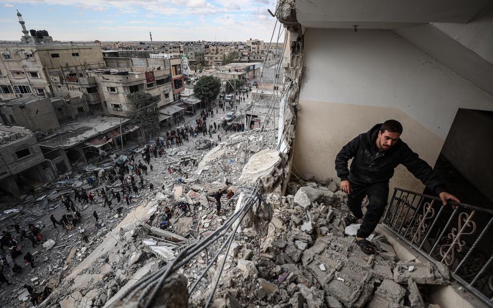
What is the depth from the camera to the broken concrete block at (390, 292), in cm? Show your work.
Opposite edges: (377, 286), (403, 299)
Actual span parallel to the image plane ≈ 33.4 cm
Span in the image = sqrt((403 - 377)^2 + (299 - 286)^2) = 29 px
Focal length ≈ 220 px
Depth = focal length * actual span / span in the image = 220 * 33.4 / 29 = 253.4 cm
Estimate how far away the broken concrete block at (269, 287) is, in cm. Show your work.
Opposite edges: (257, 279), (278, 290)
Actual span parallel to the image plane ≈ 26.7 cm
Span in the image = sqrt((278 - 257)^2 + (290 - 279)^2) = 24 px
Depth = focal length * actual span / span in the image = 220 * 26.7 / 24 = 244.8 cm
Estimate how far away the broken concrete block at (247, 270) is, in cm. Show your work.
Opposite edges: (237, 268), (256, 268)
Actual span parallel to the image plane ≈ 22.7 cm
Span in the image = 256 - 237 = 19 px
Depth = focal length * actual span / span in the image = 220 * 22.7 / 19 = 262.8 cm
